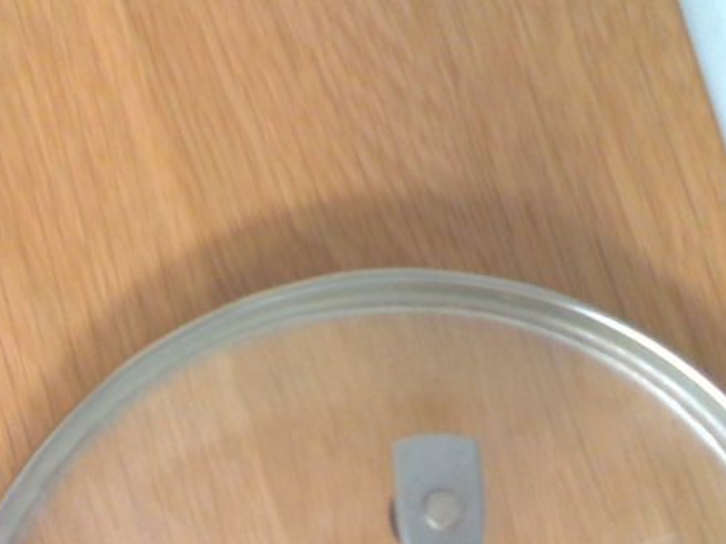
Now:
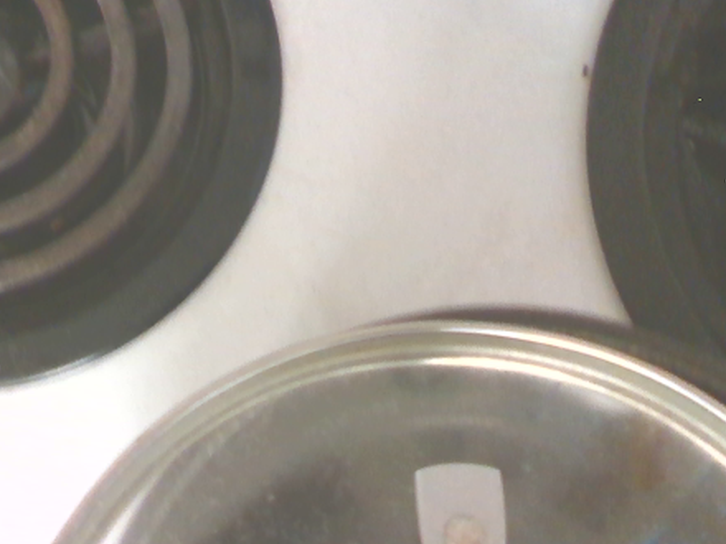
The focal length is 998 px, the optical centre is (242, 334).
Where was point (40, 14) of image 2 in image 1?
out of view
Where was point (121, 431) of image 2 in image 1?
out of view
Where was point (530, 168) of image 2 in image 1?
out of view
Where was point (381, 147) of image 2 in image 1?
out of view
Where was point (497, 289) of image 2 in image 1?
out of view
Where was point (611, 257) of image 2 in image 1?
out of view
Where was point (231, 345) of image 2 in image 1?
out of view
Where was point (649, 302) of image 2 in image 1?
out of view
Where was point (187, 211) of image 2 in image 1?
out of view
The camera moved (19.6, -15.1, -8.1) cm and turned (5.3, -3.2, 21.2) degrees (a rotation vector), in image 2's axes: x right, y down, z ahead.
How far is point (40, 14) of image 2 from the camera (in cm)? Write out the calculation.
Match in image 1: out of view, so can't triangulate
Depth by eye ≈ 30.0 cm
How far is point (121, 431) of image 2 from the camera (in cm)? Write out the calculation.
Match in image 1: out of view, so can't triangulate
Depth by eye ≈ 28.5 cm
